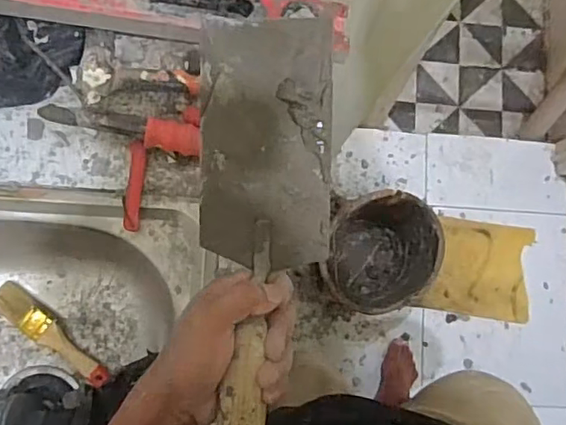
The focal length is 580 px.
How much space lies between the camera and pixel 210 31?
0.405 m

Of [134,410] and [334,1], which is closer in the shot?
[134,410]

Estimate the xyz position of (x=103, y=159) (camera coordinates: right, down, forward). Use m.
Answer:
(-0.191, -0.054, 0.608)

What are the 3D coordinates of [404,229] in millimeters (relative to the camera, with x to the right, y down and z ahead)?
(295, 47, 1423)

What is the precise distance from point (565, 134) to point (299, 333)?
2.923 feet

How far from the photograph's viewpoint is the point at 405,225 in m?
1.417

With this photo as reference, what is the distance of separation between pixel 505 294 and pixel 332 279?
551 millimetres

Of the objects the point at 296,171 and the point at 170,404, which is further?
the point at 296,171

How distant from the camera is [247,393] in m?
0.383

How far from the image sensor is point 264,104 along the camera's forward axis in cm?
41.0

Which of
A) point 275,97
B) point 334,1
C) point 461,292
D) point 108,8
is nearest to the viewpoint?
point 275,97

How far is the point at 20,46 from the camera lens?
57.3cm

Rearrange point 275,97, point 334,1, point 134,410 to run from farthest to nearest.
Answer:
point 334,1, point 275,97, point 134,410

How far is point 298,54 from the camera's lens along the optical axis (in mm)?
397

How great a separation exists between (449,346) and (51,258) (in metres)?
1.108

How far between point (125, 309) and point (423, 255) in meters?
0.850

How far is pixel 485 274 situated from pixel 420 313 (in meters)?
0.209

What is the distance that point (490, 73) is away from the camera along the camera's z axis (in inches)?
67.38

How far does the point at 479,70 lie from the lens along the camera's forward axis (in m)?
1.712

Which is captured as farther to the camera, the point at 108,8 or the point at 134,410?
the point at 108,8

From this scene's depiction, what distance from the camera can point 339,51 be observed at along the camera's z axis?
644 millimetres

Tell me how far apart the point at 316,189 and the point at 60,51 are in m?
0.344

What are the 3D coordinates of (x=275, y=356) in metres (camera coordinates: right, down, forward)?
(-0.006, 0.100, 0.389)
